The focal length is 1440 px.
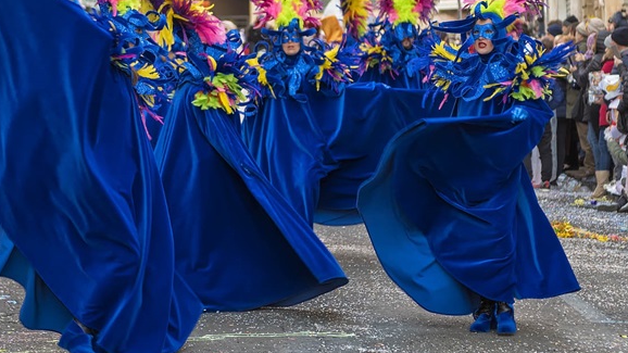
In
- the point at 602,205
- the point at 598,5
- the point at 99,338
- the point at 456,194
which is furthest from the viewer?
the point at 598,5

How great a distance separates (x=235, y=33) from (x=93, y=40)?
2.48 meters

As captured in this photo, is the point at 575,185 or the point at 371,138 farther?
the point at 575,185

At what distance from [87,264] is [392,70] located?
6.62 metres

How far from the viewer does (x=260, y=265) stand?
782 cm

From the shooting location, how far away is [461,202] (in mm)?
7526

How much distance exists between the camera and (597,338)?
7.12m

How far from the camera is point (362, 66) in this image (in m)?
12.0

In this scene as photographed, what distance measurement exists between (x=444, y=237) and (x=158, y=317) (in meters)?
1.82

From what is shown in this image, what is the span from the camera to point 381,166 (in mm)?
7520

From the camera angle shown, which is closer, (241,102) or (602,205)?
(241,102)

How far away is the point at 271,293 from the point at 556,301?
1.83m

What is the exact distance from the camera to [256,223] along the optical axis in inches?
311

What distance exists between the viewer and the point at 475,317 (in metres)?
7.37

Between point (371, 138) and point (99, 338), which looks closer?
point (99, 338)

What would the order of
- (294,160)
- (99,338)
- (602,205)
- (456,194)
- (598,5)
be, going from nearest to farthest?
1. (99,338)
2. (456,194)
3. (294,160)
4. (602,205)
5. (598,5)

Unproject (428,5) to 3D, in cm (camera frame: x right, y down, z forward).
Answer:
(101, -151, 1278)

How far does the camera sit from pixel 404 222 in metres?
7.59

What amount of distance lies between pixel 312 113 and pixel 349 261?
1110 millimetres

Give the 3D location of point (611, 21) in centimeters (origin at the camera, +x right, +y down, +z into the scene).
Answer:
(343, -180, 1678)

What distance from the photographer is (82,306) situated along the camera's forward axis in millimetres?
6086

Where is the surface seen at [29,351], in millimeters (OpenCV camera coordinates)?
(-1302, 802, 6600)

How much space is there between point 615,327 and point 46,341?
2896mm
